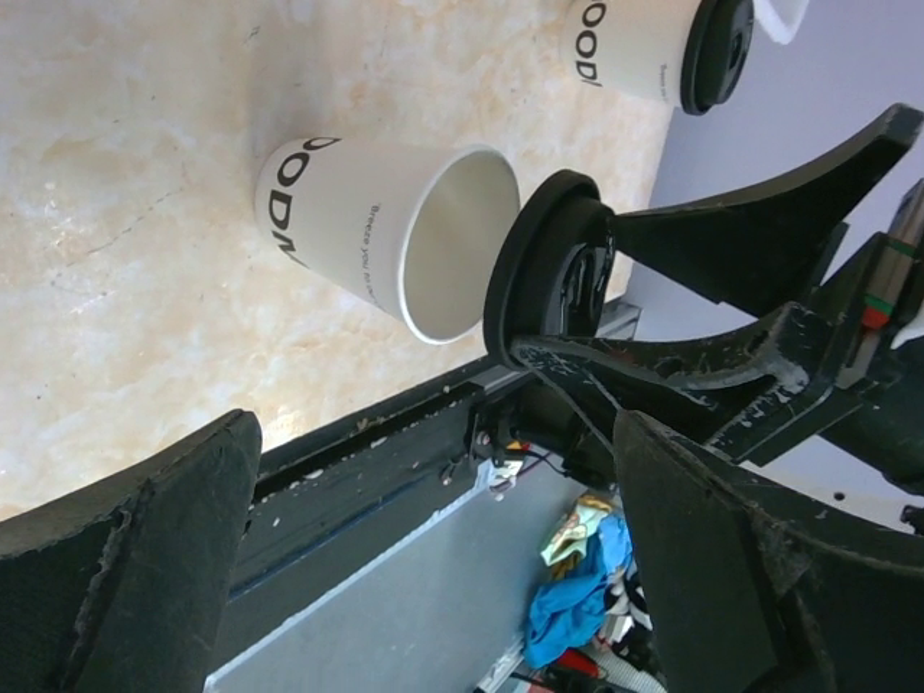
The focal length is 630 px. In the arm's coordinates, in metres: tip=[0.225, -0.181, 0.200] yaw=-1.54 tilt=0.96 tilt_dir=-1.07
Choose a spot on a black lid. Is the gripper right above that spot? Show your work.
Black lid: at (719, 36)
Where the gripper would land: (70, 259)
Gap right in the image ~ 0.384 m
Gap up in the image ~ 0.076 m
Image right, in the arm's axes = (cos(yaw), sin(yaw)) = (cos(-1.54), sin(-1.54)) = (0.031, -1.000)
Image up, in the arm's axes = (-sin(yaw), cos(yaw)) = (1.000, 0.031)
Move = gap right * image right + gap up * image up = 0.384 * (0.031, -1.000) + 0.076 * (1.000, 0.031) = (0.088, -0.382) m
New position = tip + move = (0.225, -0.181) + (0.088, -0.382) = (0.313, -0.563) m
Length of the move = sqrt(0.088**2 + (-0.382)**2) = 0.392 m
Lined up (within 0.02 m)? 0.392 >= 0.02, so no
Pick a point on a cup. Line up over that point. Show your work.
Cup: at (656, 49)
Where the gripper would land: (70, 259)
Gap right in the image ~ 0.373 m
Gap up in the image ~ 0.067 m
Image right, in the arm's axes = (cos(yaw), sin(yaw)) = (cos(-1.54), sin(-1.54)) = (0.031, -1.000)
Image up, in the arm's axes = (-sin(yaw), cos(yaw)) = (1.000, 0.031)
Move = gap right * image right + gap up * image up = 0.373 * (0.031, -1.000) + 0.067 * (1.000, 0.031) = (0.079, -0.371) m
New position = tip + move = (0.225, -0.181) + (0.079, -0.371) = (0.304, -0.552) m
Length of the move = sqrt(0.079**2 + (-0.371)**2) = 0.379 m
Lined up before moving (within 0.02 m)? 0.379 >= 0.02, so no
